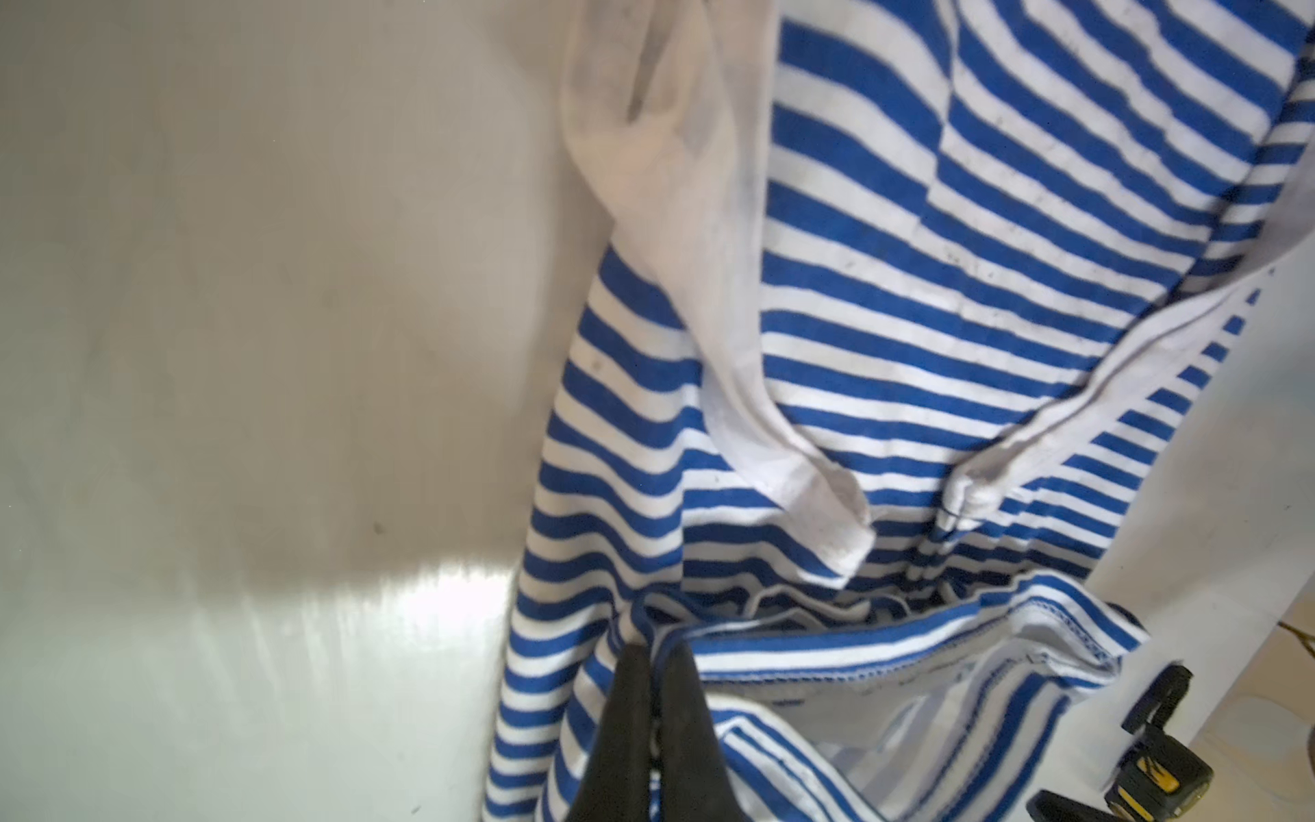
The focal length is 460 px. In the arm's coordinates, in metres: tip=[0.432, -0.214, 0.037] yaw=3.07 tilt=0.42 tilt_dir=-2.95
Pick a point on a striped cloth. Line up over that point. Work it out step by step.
Striped cloth: at (1029, 166)
Going straight down, the gripper lands at: (628, 625)
Error right in the image ≈ 0.091 m
Error up in the image ≈ 0.092 m
Image right, in the arm's axes = (cos(yaw), sin(yaw)) = (cos(3.07), sin(3.07)) = (-0.997, 0.072)
Image up, in the arm's axes = (-sin(yaw), cos(yaw)) = (-0.072, -0.997)
Move = error right * image right + error up * image up = 0.091 * (-0.997, 0.072) + 0.092 * (-0.072, -0.997) = (-0.097, -0.085) m
Goal = tip + move = (0.432, -0.214) + (-0.097, -0.085) = (0.335, -0.299) m
Distance to move = sqrt((-0.097)^2 + (-0.085)^2) = 0.129 m
Already lined up (within 0.02 m)? 0.129 >= 0.02, so no
